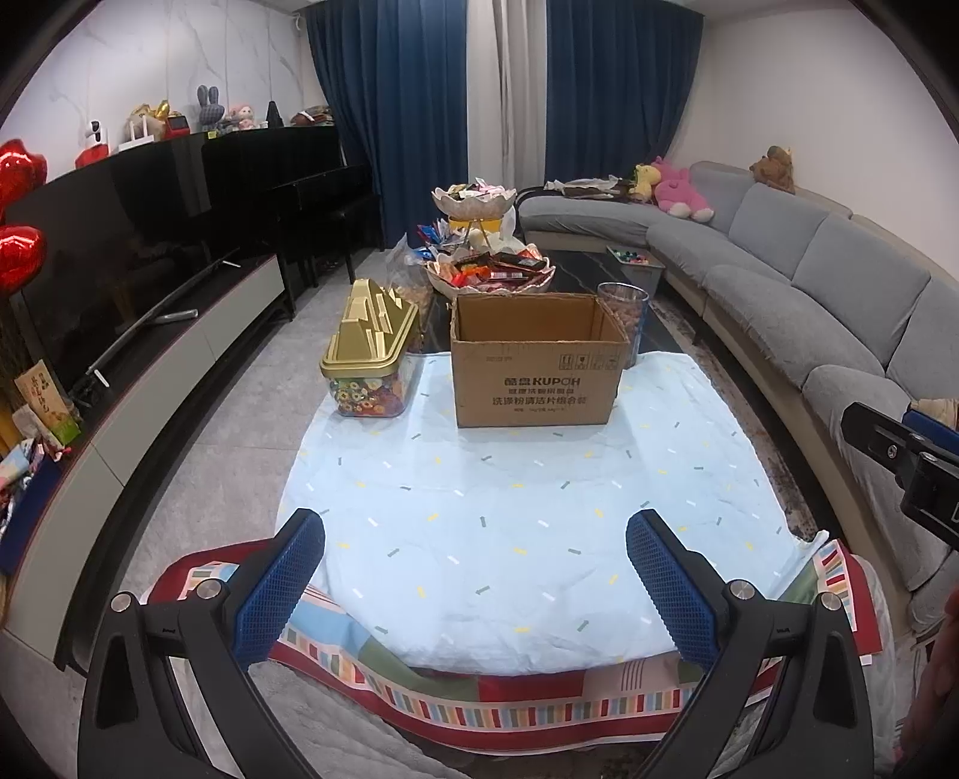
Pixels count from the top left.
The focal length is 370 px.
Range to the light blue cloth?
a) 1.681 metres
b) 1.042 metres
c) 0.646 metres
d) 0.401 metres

d) 0.401 metres

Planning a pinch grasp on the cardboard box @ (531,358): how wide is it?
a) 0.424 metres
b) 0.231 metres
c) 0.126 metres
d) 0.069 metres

b) 0.231 metres

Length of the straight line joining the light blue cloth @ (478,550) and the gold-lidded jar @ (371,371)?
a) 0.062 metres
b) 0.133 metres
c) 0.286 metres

c) 0.286 metres

